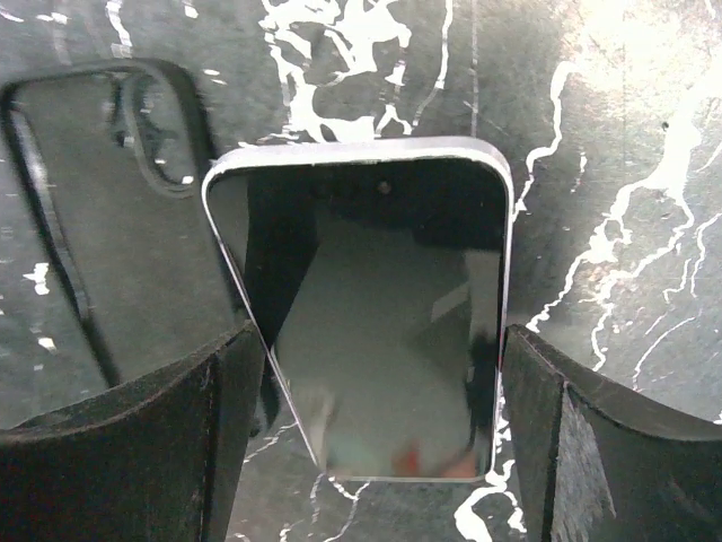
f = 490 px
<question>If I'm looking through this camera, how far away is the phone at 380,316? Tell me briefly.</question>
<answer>The z-distance from the camera to the phone at 380,316 is 0.134 meters.</answer>
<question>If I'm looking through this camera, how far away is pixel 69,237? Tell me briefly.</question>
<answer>The z-distance from the camera to pixel 69,237 is 0.206 meters.</answer>
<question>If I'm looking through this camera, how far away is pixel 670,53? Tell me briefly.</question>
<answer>The z-distance from the camera to pixel 670,53 is 0.123 meters.</answer>
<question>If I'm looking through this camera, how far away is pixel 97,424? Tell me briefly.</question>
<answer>The z-distance from the camera to pixel 97,424 is 0.075 meters.</answer>
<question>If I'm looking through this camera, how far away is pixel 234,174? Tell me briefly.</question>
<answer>The z-distance from the camera to pixel 234,174 is 0.110 meters.</answer>
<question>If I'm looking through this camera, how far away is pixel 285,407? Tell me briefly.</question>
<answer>The z-distance from the camera to pixel 285,407 is 0.212 meters.</answer>
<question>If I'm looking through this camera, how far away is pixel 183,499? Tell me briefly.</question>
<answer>Pixel 183,499 has a depth from the camera of 0.094 meters.</answer>
